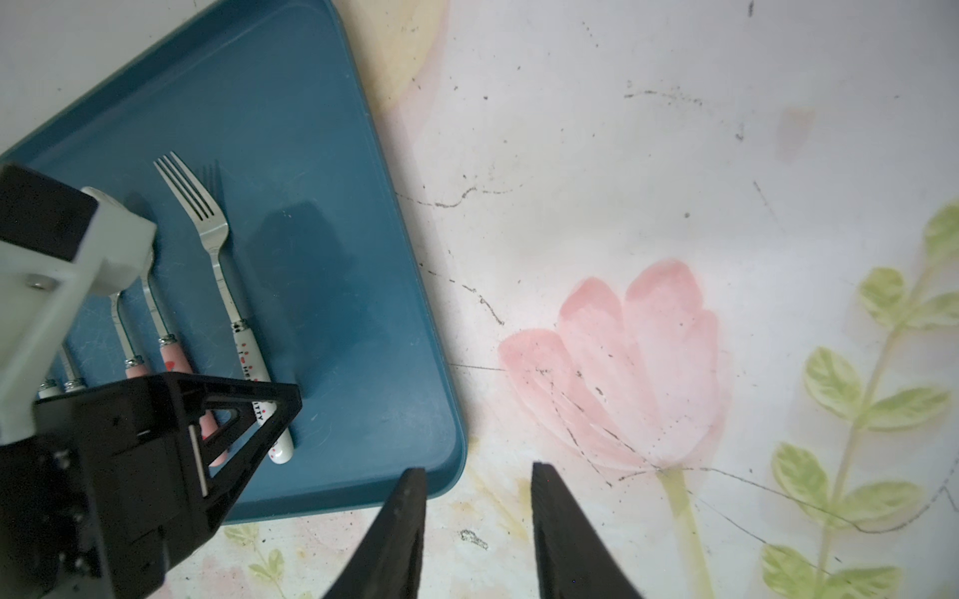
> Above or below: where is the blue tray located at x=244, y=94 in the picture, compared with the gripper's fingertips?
above
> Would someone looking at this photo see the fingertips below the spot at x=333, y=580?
no
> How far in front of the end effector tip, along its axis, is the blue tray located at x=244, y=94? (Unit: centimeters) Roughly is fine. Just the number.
15
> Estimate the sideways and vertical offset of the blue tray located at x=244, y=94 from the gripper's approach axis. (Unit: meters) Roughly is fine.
left by 0.13; up by 0.10
